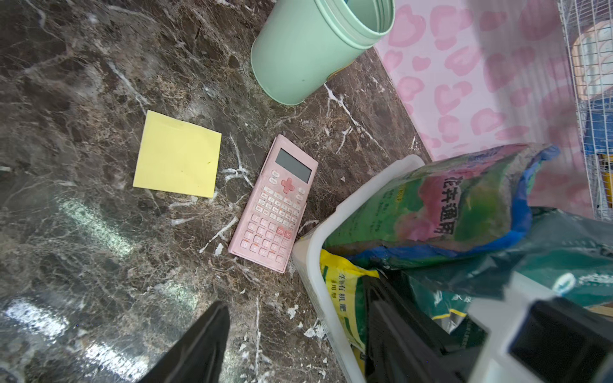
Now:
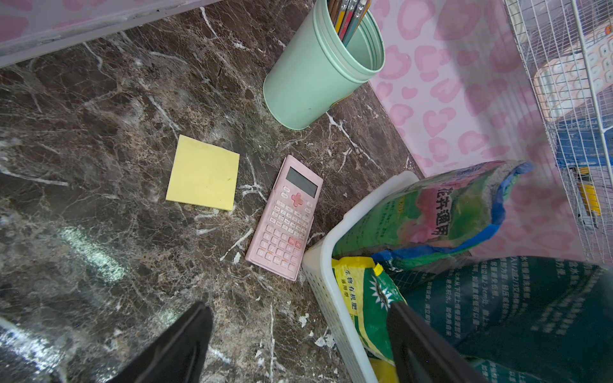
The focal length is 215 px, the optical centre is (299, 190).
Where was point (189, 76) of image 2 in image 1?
[159, 38]
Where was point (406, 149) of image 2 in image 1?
[413, 128]
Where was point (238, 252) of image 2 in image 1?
[220, 243]
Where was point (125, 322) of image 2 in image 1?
[91, 321]
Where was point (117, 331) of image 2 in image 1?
[81, 331]
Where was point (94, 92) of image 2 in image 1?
[37, 55]
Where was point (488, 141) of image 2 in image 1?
[505, 121]
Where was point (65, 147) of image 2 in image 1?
[4, 125]
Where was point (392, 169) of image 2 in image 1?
[396, 151]
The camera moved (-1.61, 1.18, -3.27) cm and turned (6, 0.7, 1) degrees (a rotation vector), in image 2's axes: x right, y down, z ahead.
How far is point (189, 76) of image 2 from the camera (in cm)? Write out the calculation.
In image 1: (159, 38)
Lens distortion: small, but non-square pixels can throw off triangulation
Estimated depth ≈ 28.9 cm
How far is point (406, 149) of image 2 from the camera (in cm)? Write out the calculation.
In image 1: (413, 128)
Lens distortion: small
Corrected for the turn = (413, 128) rotated by (-6, -0.7, -1) degrees = (406, 150)
Parallax in y = 150 - 149 = 1 px, too small to triangulate
Estimated depth ≈ 59.2 cm
